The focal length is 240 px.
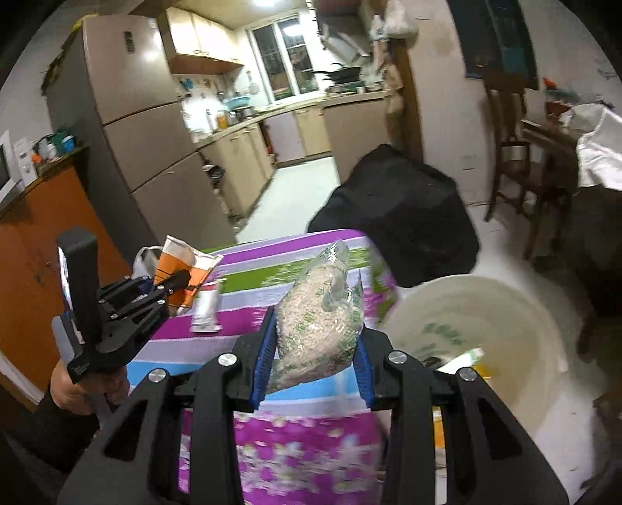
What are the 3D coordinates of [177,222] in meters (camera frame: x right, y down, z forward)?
(-0.702, -0.175, 1.077)

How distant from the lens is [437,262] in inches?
38.85

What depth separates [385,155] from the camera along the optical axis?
1.35 metres

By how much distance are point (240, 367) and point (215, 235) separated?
4.832ft

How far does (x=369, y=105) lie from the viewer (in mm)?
1327

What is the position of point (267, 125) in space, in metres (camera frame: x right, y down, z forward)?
(-0.621, -1.763, 2.811)

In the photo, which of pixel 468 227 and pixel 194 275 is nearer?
pixel 194 275

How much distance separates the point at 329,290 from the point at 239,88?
3800mm

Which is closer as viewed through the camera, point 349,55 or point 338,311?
point 338,311

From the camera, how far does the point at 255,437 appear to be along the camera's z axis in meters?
0.24

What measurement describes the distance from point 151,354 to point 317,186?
214.9 centimetres

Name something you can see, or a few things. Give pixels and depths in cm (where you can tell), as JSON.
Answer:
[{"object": "clear grain bag", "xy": [318, 311]}, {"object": "desk", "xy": [271, 447], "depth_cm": 22.8}]

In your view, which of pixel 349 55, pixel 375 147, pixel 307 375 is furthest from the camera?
pixel 349 55

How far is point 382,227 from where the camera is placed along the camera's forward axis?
104.8 cm

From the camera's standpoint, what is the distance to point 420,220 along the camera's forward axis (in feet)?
3.35

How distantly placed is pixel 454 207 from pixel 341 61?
284.7 cm

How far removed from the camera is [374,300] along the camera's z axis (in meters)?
0.40

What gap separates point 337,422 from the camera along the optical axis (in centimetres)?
24.1
